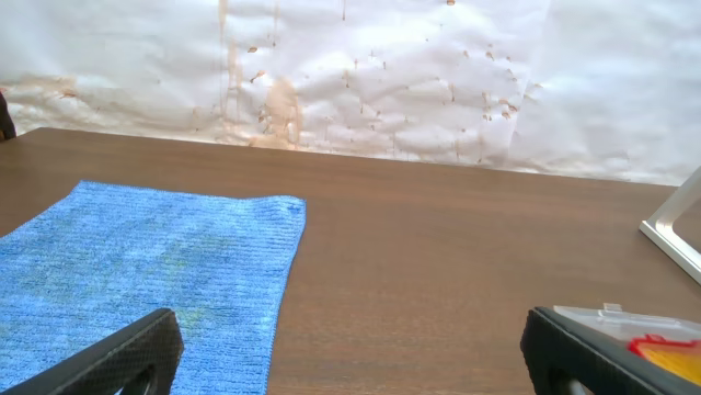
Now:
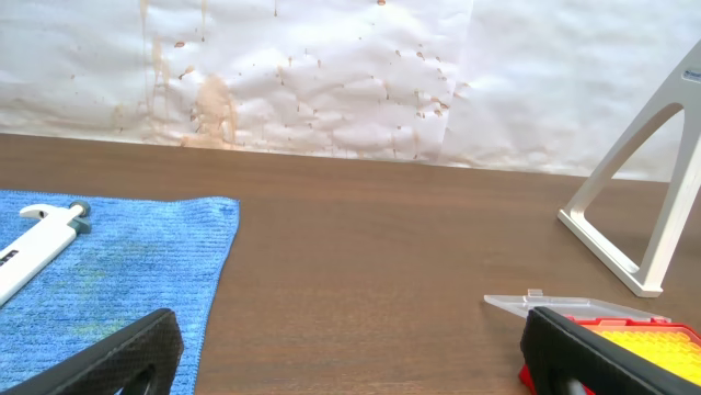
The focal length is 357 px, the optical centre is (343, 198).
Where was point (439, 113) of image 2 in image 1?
[507, 116]
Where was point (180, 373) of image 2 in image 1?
[254, 363]
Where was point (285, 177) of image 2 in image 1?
[347, 178]
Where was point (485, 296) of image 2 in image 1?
[556, 307]
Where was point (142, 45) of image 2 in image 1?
[219, 51]
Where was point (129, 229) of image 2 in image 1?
[206, 224]
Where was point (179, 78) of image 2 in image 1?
[250, 81]
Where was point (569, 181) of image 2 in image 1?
[654, 191]
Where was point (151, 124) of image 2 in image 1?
[223, 125]
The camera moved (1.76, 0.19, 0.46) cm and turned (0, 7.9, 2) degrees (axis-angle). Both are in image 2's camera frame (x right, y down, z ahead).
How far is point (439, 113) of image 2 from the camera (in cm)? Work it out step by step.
Same point in image 1: (507, 116)
Lens distortion: small
With the camera's turn undone = (507, 116) rotated by (0, -7.9, -2) degrees = (448, 116)
Shift in x = 448 - 439 = 9 px, too small to triangulate
Depth ≈ 61.1 cm
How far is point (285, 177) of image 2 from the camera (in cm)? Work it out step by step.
Same point in image 1: (347, 178)
Lens distortion: small
With the camera's turn undone = (347, 178) rotated by (0, -7.9, -2) degrees = (297, 179)
Shift in x = 297 - 285 = 12 px
Pixels from centre = 297 - 343 = -46 px
Depth = (focal length * move right - pixels from centre * move ahead) / shift = (357 * 1.76 - (-46) * 0.46) / 12 = (628.32 - (-21.16)) / 12 = 649.48 / 12 = 54.1 cm
